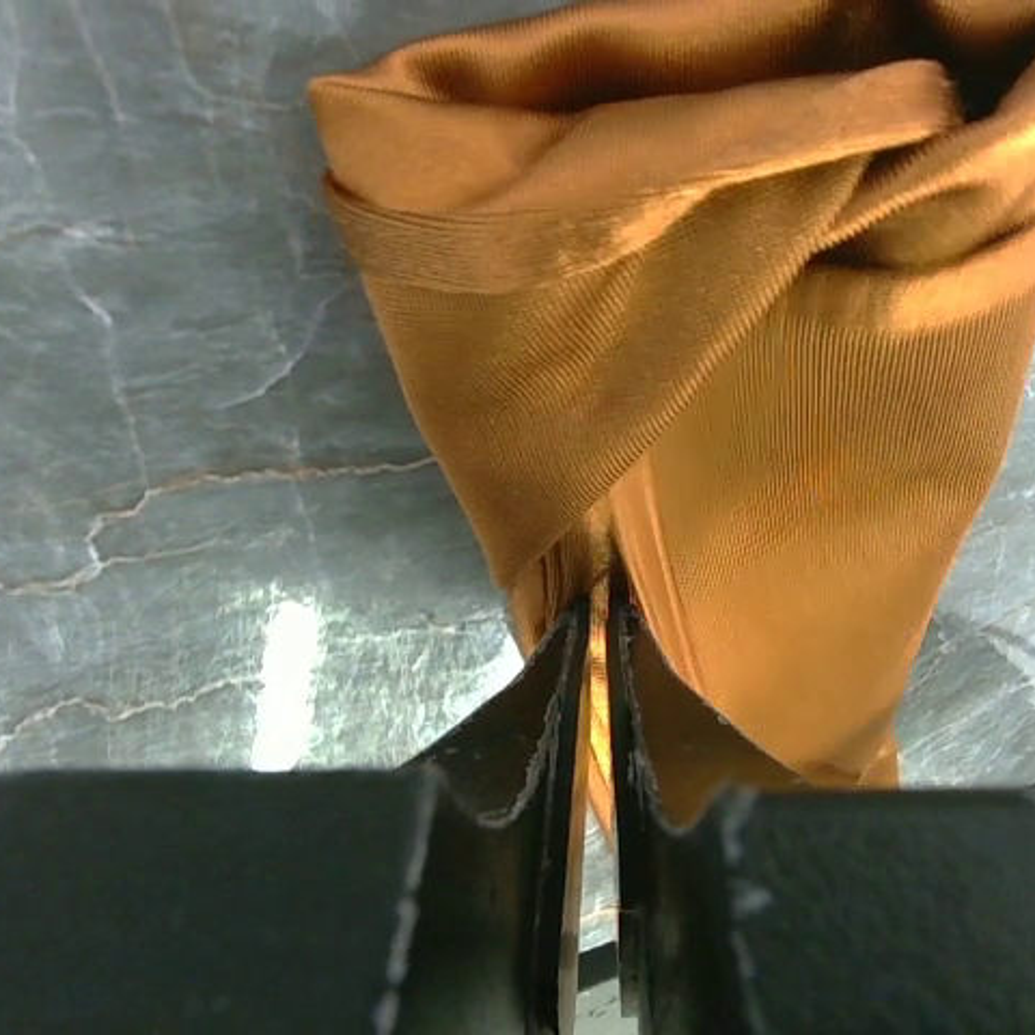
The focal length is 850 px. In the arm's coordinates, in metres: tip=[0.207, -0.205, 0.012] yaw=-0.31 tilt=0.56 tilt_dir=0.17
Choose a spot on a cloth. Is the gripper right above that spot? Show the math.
Cloth: at (706, 259)
Spot straight below the gripper: (576, 602)
Error right in the picture ≈ 0.011 m
Error up in the picture ≈ 0.067 m
Picture right, in the arm's axes = (cos(yaw), sin(yaw)) = (cos(-0.31), sin(-0.31)) = (0.952, -0.305)
Picture up, in the arm's axes = (-sin(yaw), cos(yaw)) = (0.305, 0.952)
Move = error right · picture right + error up · picture up = 0.011 · (0.952, -0.305) + 0.067 · (0.305, 0.952) = (0.031, 0.060) m
New position = tip + move = (0.207, -0.205) + (0.031, 0.060) = (0.238, -0.145) m
Length of the move = √(0.031² + 0.060²) = 0.068 m
Lined up (within 0.02 m)? 0.068 ≥ 0.02, so no
